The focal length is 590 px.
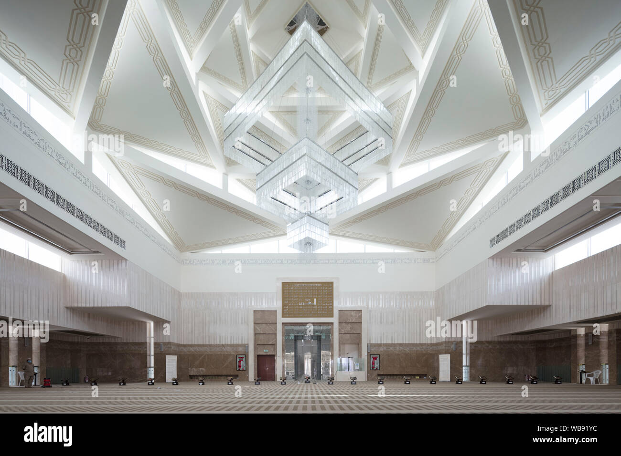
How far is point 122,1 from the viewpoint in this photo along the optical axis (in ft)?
31.3

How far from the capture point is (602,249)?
40.9 ft

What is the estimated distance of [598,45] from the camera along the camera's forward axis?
9.66 m

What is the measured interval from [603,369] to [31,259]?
45.8 ft

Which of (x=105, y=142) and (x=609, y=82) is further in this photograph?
(x=105, y=142)

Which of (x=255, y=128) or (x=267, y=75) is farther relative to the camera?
(x=255, y=128)

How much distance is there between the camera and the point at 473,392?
10180 mm

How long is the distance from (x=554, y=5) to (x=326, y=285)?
13.7 metres

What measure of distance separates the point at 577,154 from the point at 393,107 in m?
6.54

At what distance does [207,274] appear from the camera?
21.4m

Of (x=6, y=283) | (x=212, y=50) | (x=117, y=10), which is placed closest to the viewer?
(x=117, y=10)

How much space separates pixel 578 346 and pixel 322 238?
760 centimetres

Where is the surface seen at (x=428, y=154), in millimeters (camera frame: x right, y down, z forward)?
(3282, -2057, 16531)

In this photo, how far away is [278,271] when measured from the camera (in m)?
21.4

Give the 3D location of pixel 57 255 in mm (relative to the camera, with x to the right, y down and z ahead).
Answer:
(-6253, 678, 14633)

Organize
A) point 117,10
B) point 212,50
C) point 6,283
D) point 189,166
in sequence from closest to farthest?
point 117,10
point 6,283
point 212,50
point 189,166

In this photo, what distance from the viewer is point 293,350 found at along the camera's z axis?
68.6ft

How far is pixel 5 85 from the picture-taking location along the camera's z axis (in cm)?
984

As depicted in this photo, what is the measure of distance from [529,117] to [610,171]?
3749 millimetres

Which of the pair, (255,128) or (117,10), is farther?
(255,128)

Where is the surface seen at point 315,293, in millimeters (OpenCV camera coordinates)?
(180, 2352, 21234)

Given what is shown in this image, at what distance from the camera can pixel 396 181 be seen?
17859 millimetres

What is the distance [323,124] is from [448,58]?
6340 mm
